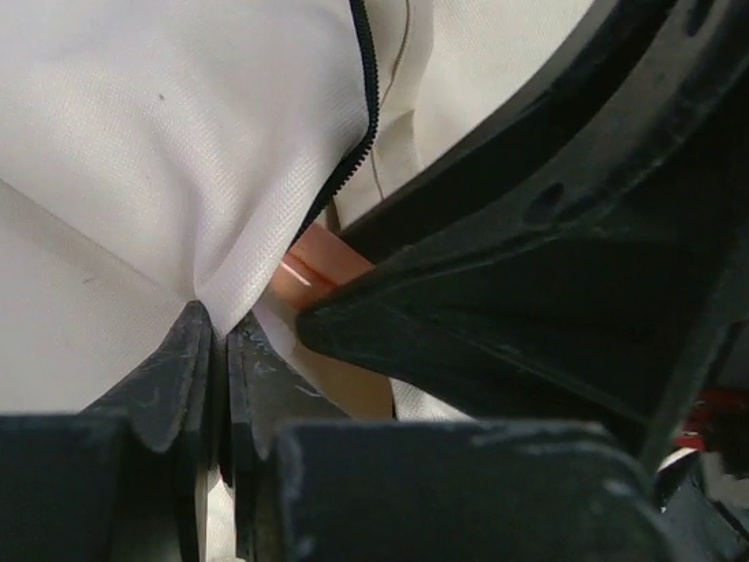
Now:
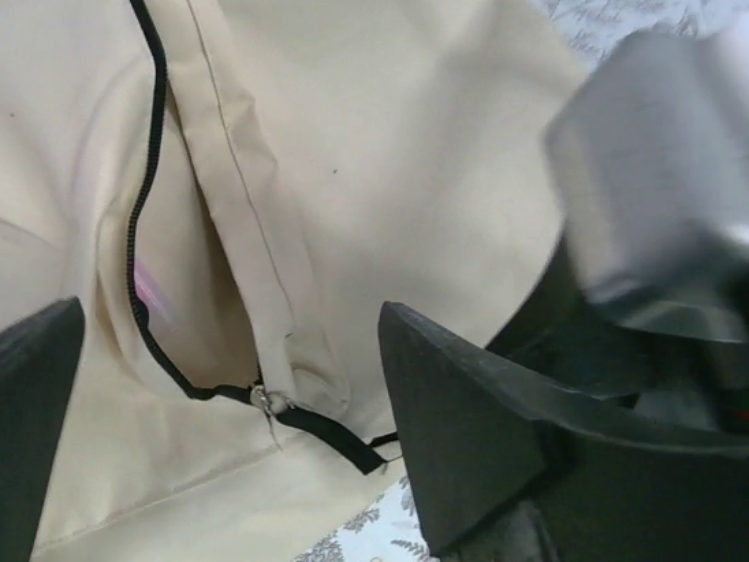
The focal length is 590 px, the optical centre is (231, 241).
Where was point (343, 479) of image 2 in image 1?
hidden
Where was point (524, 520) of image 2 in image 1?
on the gripper
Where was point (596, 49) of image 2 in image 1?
out of view
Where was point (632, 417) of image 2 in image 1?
on the gripper
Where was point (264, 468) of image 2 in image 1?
hidden
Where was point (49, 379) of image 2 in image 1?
on the gripper
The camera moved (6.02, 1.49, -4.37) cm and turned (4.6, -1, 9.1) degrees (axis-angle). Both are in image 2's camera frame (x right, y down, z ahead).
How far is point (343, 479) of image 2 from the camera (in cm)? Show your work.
Same point in image 1: hidden, so can't triangulate
Depth by eye ~ 27.7 cm
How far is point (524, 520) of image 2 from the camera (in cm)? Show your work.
Same point in image 1: it moves with the camera, so can't triangulate
Depth by eye ~ 7.5 cm
